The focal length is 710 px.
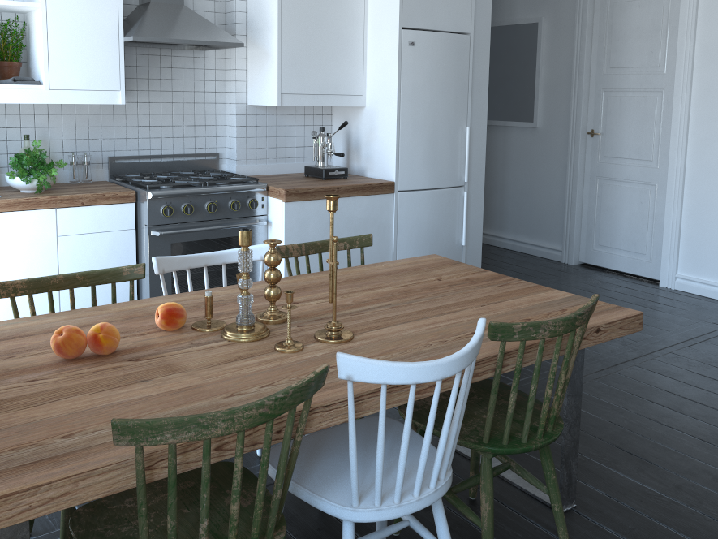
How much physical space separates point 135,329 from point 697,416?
2514 mm

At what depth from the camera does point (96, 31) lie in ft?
11.8

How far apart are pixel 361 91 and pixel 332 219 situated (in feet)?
8.73

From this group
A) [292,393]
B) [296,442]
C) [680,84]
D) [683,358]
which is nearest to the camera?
[292,393]

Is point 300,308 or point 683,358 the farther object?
point 683,358

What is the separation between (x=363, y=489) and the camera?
182 centimetres

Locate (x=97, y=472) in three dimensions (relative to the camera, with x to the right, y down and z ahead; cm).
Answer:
(-48, 37, 135)

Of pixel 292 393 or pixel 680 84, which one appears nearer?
pixel 292 393

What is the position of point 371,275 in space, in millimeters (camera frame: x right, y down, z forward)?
(47, 22, 2764)

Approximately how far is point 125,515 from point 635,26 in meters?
5.17

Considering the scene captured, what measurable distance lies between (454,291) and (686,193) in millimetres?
3417

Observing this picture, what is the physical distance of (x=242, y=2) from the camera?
4.28m

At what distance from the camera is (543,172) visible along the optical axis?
6.25 meters

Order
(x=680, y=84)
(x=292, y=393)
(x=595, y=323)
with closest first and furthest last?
(x=292, y=393)
(x=595, y=323)
(x=680, y=84)

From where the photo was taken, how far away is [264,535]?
1.64 meters

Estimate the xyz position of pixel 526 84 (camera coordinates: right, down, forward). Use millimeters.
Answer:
(1499, -1641, 6228)

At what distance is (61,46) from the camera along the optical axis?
352 cm

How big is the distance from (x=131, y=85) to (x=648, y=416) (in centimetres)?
327

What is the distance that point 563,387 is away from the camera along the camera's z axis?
214cm

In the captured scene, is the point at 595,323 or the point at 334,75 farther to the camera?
the point at 334,75

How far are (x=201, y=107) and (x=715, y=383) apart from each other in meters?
3.29

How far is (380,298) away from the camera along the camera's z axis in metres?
2.47

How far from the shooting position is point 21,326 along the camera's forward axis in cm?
211
